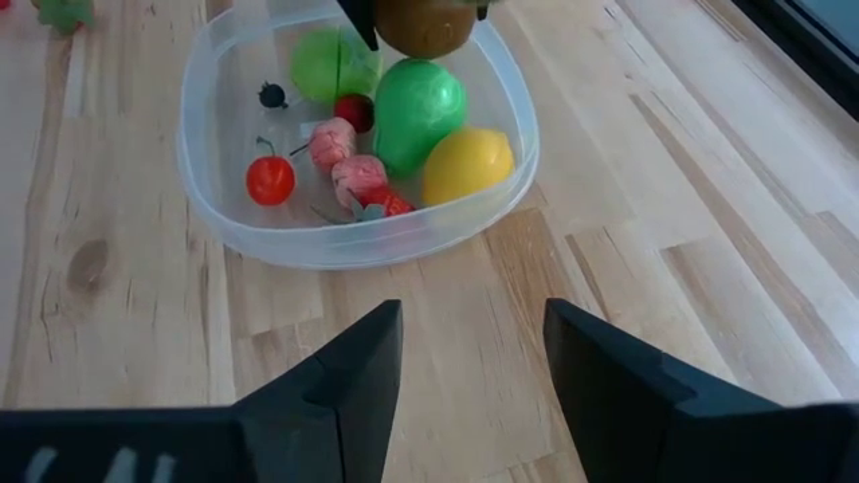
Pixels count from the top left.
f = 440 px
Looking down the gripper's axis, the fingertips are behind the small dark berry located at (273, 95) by 18.3 centimeters.
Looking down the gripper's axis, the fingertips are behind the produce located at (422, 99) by 14.0 centimeters.
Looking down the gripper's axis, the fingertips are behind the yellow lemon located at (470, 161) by 11.7 centimeters.
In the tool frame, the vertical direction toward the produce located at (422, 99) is up.
